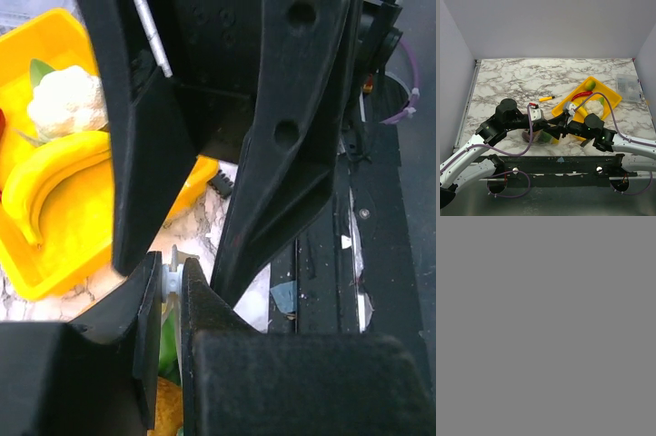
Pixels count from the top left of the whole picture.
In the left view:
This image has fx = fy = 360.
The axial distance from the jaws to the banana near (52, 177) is 227 millimetres.
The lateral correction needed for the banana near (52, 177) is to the left.
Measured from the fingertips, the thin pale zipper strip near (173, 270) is 19 millimetres away.
